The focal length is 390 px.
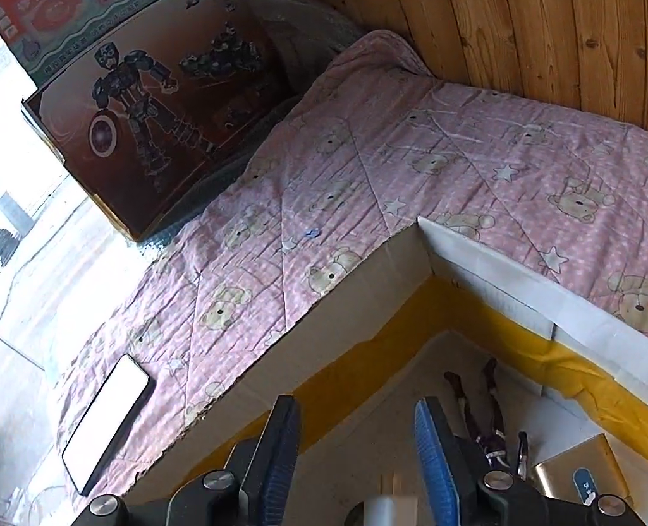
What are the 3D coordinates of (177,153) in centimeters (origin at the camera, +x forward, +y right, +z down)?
(64.4, -26.3, -19.9)

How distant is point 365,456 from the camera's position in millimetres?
250

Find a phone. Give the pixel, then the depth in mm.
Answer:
(107, 424), 377 mm

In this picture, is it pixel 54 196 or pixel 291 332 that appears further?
pixel 54 196

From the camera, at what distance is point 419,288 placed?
0.239m

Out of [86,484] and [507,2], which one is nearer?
[86,484]

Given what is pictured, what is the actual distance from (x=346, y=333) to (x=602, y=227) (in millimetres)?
262

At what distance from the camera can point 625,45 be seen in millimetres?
297

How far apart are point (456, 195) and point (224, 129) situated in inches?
19.14

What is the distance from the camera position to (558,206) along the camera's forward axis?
0.327 m

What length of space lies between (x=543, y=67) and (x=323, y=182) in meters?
0.344

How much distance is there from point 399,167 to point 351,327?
0.296 metres

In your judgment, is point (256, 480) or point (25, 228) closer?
point (256, 480)

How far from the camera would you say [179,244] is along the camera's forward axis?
1.782 feet

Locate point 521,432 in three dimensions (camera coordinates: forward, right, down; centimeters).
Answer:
(20.7, 12.5, 10.6)

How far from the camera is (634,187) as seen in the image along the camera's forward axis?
0.989 ft

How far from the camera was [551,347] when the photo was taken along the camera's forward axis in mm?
178

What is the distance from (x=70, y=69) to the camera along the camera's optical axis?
1.488 ft
